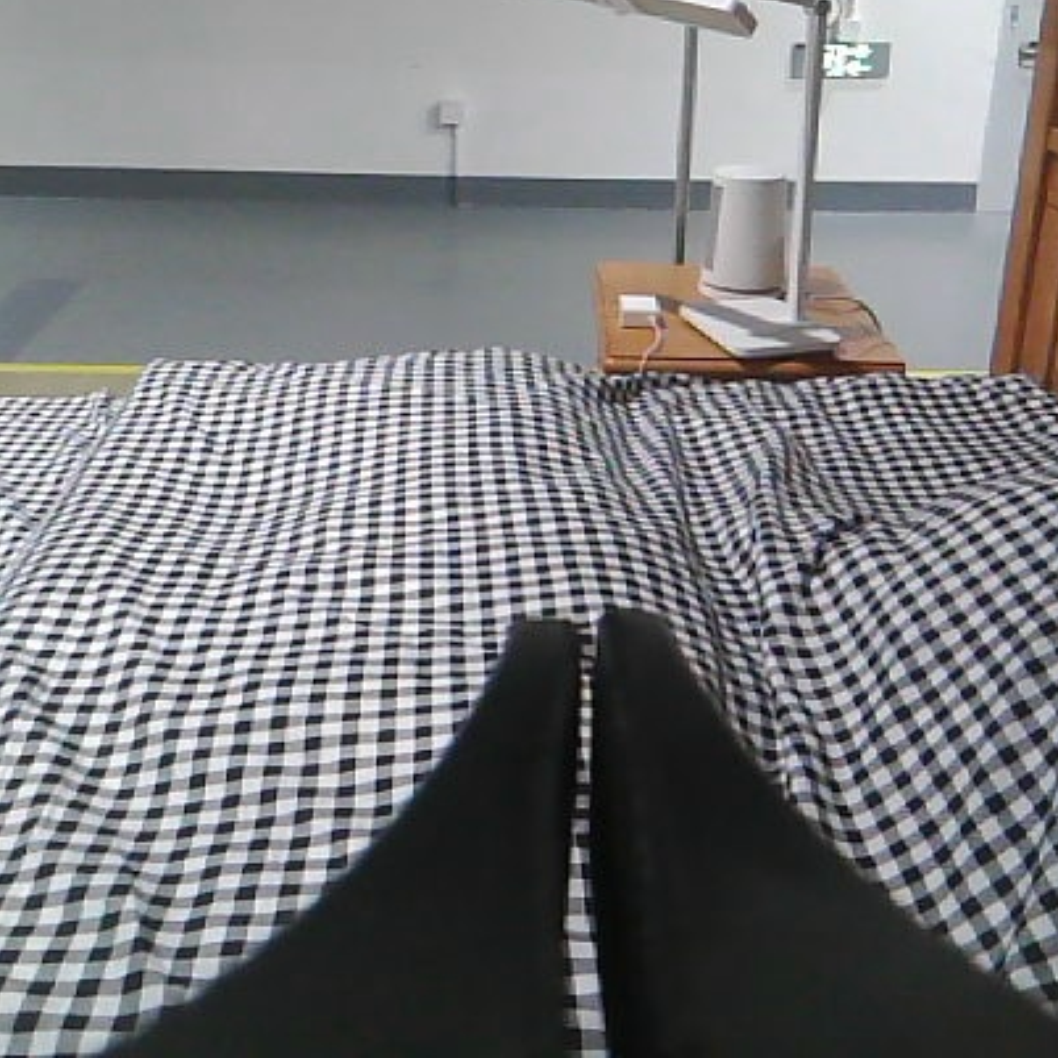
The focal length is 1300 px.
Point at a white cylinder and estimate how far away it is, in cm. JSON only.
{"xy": [751, 196], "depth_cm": 190.2}
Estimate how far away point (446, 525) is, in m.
1.025
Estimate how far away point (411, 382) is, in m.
1.330
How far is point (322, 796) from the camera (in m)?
0.713
